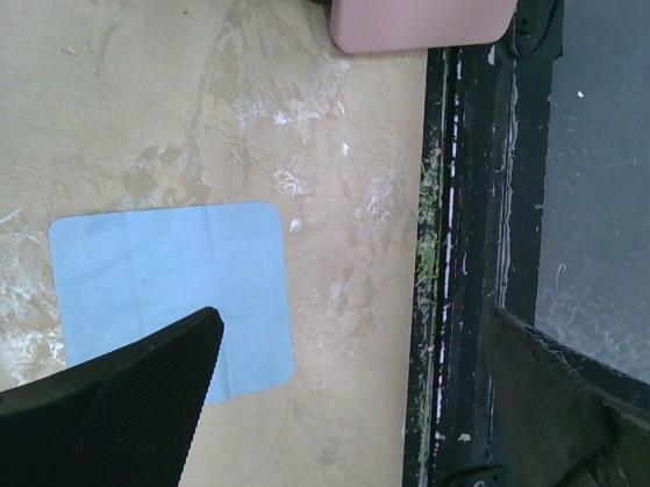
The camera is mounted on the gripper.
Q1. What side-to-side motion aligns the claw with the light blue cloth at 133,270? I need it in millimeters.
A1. Left 145 millimeters.

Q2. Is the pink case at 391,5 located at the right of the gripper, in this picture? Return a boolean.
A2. True

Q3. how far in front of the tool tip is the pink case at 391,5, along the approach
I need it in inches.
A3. Approximately 10.4 inches.

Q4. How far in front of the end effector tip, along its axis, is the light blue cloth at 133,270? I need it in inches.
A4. Approximately 3.9 inches.

